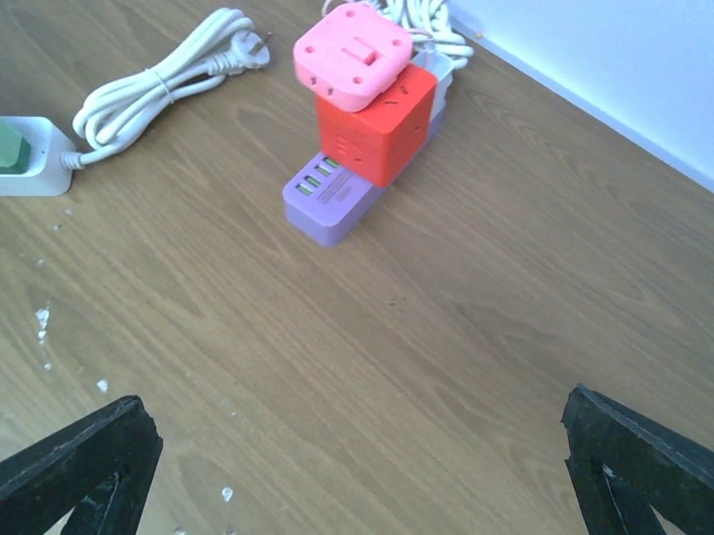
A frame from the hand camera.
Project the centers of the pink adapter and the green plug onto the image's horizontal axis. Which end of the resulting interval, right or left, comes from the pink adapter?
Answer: right
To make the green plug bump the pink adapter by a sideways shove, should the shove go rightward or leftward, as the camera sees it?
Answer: rightward
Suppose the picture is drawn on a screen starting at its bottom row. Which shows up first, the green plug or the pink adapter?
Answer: the green plug
